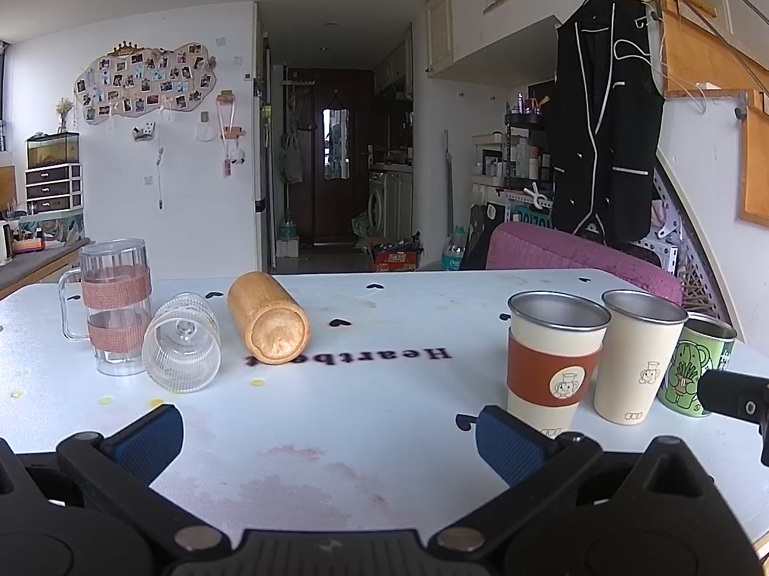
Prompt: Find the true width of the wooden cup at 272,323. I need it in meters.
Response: About 0.065 m.

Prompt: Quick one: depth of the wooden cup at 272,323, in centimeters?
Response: That's 44.8 cm.

